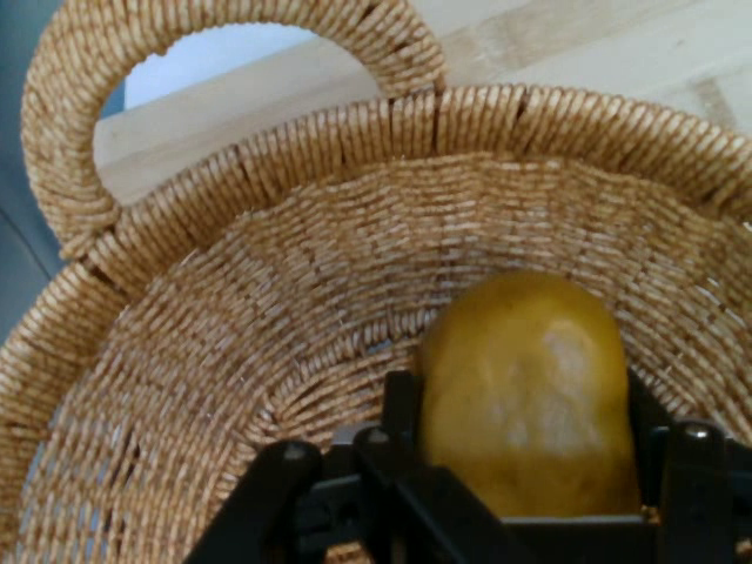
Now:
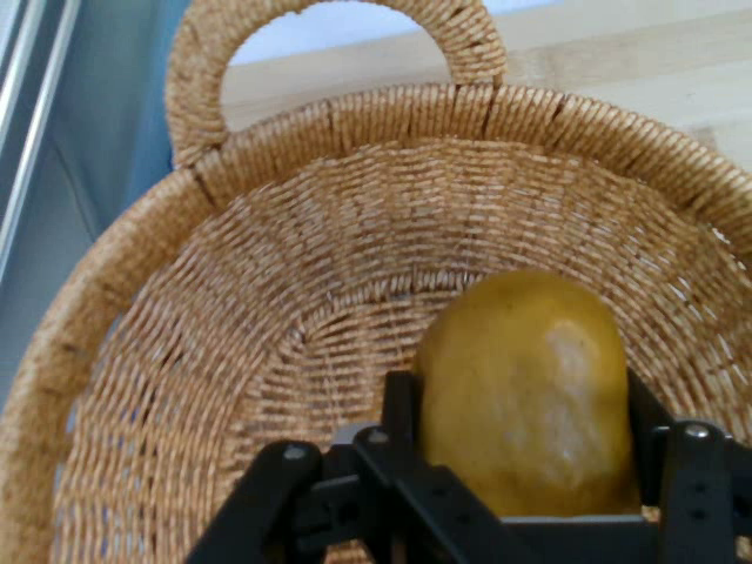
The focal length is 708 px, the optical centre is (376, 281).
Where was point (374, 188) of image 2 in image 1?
[321, 230]
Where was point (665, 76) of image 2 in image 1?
[648, 25]
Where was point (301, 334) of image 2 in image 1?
[270, 413]
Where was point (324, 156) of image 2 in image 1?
[250, 210]
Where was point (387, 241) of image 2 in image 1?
[350, 286]
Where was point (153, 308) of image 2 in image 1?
[81, 428]
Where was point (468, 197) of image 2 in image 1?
[435, 220]
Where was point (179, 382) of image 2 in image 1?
[136, 499]
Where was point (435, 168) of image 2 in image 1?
[388, 196]
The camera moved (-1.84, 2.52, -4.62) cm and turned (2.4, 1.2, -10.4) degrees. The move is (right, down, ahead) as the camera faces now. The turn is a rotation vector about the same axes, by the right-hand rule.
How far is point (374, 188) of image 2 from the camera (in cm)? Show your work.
In image 1: (321, 230)
Lens distortion: small
With the camera's turn undone = (321, 230) rotated by (-2.4, -1.2, 10.4) degrees = (314, 249)
Shift in y = 249 − 188 = 61 px
Pixels from centre = 249 − 281 = -32 px
Depth = (focal length × move down − pixels from centre × move ahead) / shift = (708 × 2.52 − (-32) × (-4.62)) / 61 = (1784.16 − 147.84) / 61 = 1636.32 / 61 = 26.8 cm
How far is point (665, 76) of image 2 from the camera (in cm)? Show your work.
In image 1: (648, 25)
Lens distortion: small
With the camera's turn undone = (648, 25) rotated by (-2.4, -1.2, 10.4) degrees = (666, 110)
Shift in y = 110 − 76 = 34 px
Pixels from centre = 110 − 281 = -171 px
Depth = (focal length × move down − pixels from centre × move ahead) / shift = (708 × 2.52 − (-171) × (-4.62)) / 34 = (1784.16 − 790.02) / 34 = 994.14 / 34 = 29.2 cm
